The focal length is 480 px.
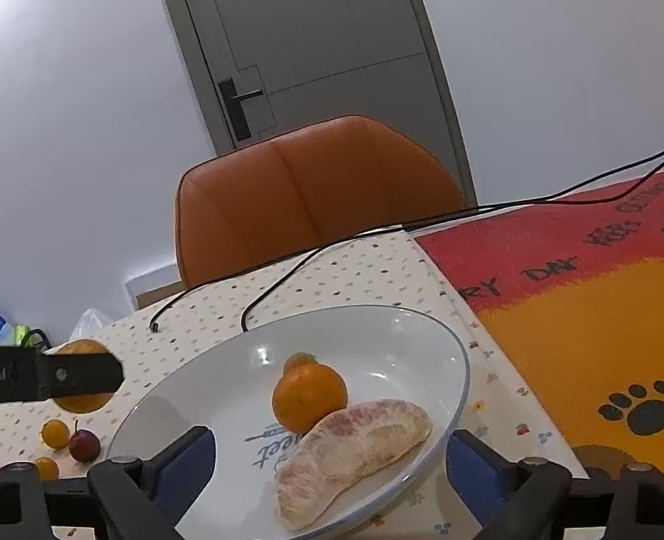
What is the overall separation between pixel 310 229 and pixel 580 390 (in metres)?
0.602

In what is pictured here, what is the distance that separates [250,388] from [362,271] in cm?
22.1

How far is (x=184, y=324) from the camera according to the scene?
522 millimetres

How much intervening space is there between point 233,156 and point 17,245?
1487 mm

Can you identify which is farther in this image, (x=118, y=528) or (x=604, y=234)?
(x=604, y=234)

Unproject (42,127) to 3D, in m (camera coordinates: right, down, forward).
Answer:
(-1.134, -0.594, 1.608)

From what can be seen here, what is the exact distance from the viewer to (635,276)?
0.331 metres

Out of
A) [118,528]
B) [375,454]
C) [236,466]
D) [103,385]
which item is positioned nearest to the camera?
[118,528]

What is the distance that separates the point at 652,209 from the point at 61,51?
6.380 feet

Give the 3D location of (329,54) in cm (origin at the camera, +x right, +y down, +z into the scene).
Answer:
(-1.0, -79.3, 164.8)

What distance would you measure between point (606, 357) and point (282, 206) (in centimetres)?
59.7

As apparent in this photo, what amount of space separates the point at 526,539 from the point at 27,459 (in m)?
0.425

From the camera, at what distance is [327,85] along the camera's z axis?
5.513 feet

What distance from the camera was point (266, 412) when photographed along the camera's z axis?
0.991 feet

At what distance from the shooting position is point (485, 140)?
1.563m

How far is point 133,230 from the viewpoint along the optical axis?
1.769m

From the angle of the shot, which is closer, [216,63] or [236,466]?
[236,466]

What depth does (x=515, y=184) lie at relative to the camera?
56.38 inches

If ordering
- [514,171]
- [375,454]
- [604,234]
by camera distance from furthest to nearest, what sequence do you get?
[514,171], [604,234], [375,454]

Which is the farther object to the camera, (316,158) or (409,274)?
(316,158)

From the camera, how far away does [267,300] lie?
0.511 meters

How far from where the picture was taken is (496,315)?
1.138 feet

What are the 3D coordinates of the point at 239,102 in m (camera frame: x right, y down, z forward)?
(-0.335, -0.616, 1.675)
